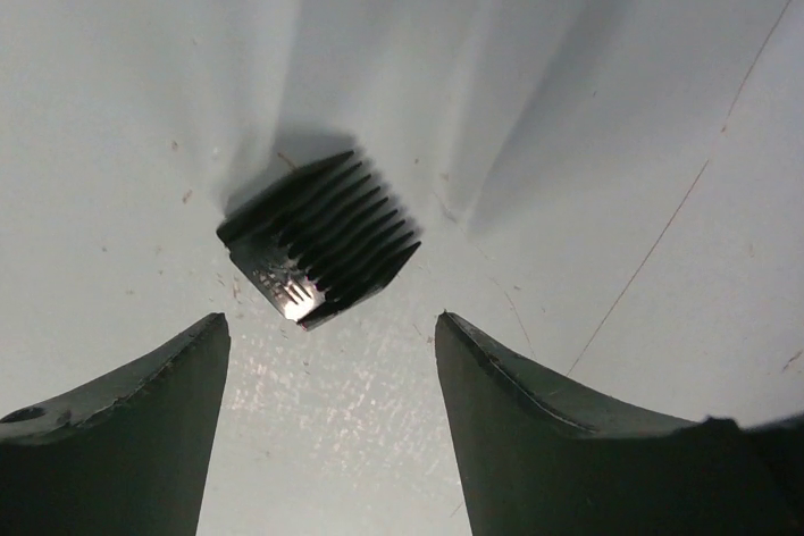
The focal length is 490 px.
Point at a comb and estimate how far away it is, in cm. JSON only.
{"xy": [320, 241], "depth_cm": 15.6}
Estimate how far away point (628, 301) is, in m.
0.164
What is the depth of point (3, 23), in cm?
14.1
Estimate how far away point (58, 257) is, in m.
0.184
